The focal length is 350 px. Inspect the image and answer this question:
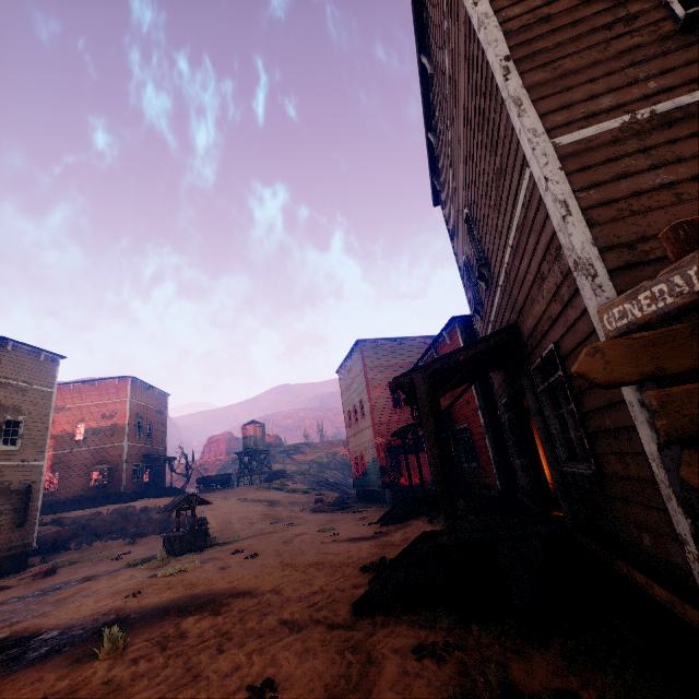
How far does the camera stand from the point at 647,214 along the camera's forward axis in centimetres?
304

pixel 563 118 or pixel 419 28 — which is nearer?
pixel 563 118

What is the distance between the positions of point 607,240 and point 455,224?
7.61 metres

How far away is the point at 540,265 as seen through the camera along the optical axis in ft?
13.5

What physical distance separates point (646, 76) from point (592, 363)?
335 cm

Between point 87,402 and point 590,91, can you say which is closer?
point 590,91

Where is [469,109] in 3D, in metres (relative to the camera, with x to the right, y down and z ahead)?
(1.95, -3.91, 5.70)

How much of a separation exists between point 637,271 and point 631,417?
4.03 ft

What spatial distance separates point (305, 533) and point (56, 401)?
30215mm

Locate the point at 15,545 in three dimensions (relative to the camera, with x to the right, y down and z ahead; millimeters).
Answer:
(-15991, 9396, 16750)

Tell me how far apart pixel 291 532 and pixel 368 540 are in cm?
562

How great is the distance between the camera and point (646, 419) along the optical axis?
104 inches

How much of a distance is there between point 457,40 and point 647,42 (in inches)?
113

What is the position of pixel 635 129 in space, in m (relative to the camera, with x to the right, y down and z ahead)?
(2.68, -2.07, 3.28)

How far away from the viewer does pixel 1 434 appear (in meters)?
17.0

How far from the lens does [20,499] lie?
17312 mm

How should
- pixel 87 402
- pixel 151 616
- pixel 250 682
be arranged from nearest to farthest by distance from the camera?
pixel 250 682 < pixel 151 616 < pixel 87 402

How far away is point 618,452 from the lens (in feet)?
10.5

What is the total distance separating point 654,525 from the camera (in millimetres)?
2883

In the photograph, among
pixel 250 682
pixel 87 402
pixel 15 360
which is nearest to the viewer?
pixel 250 682

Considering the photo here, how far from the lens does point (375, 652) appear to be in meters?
4.58

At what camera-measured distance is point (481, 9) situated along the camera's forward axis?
4.21 metres

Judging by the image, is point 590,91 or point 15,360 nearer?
point 590,91
